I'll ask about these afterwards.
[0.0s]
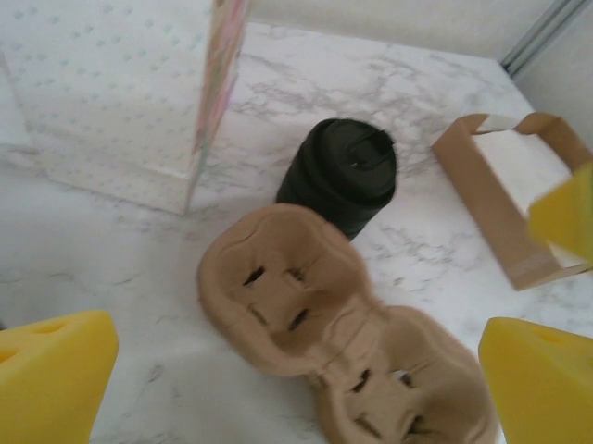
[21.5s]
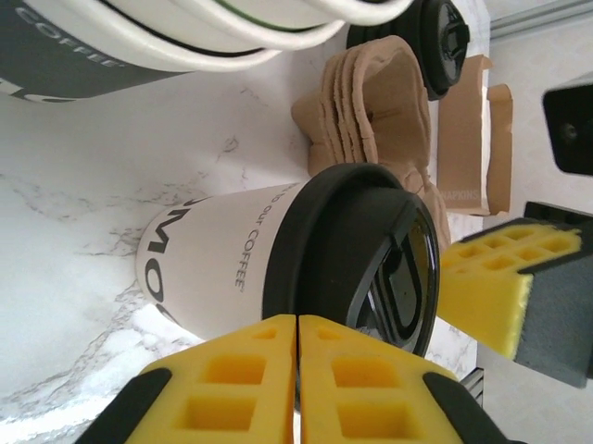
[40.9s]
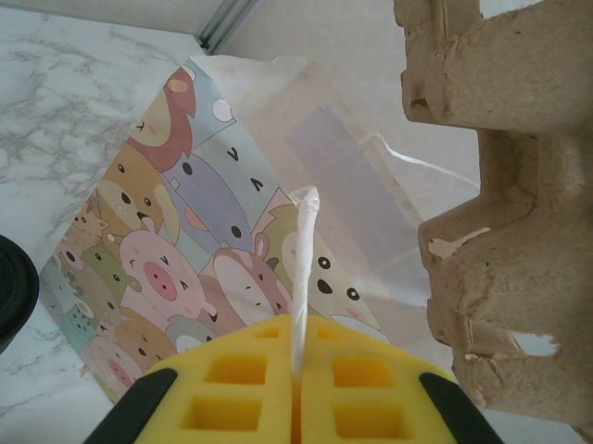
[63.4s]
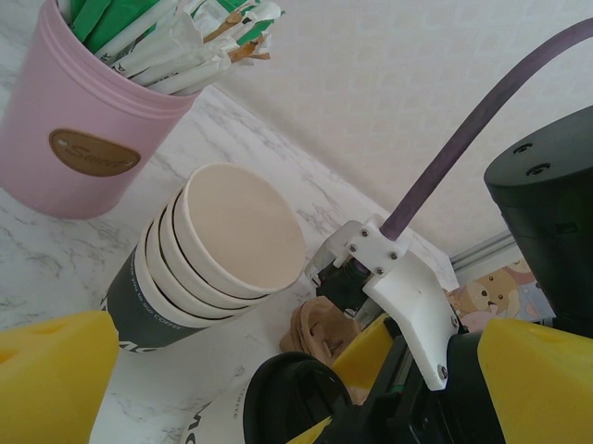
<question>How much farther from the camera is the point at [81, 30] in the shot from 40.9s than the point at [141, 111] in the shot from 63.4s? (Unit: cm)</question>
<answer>23.9</answer>
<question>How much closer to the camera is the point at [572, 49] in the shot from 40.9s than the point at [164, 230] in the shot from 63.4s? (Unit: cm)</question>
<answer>11.1</answer>
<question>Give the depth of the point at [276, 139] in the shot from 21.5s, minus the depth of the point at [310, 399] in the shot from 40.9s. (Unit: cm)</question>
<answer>19.4</answer>
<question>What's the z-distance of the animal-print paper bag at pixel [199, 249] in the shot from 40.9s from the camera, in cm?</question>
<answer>18.1</answer>
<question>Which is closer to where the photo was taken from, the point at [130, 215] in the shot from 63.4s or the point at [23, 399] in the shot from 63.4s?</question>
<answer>point at [23, 399] in the shot from 63.4s</answer>
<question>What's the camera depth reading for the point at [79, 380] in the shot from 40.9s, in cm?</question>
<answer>29.3</answer>
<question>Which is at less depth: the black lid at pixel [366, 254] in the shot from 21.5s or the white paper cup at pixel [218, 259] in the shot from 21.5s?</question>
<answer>black lid</answer>
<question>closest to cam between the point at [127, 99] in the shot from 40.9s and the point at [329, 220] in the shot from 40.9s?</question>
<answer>point at [329, 220] in the shot from 40.9s</answer>
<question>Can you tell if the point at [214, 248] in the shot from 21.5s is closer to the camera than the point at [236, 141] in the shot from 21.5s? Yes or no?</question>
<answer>Yes.</answer>
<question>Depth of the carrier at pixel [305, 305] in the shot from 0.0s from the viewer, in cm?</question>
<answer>27.8</answer>
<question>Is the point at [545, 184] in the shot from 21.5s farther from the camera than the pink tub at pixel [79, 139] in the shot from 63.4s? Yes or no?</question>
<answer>Yes.</answer>
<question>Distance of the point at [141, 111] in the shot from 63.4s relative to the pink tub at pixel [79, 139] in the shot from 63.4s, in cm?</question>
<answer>4.9</answer>
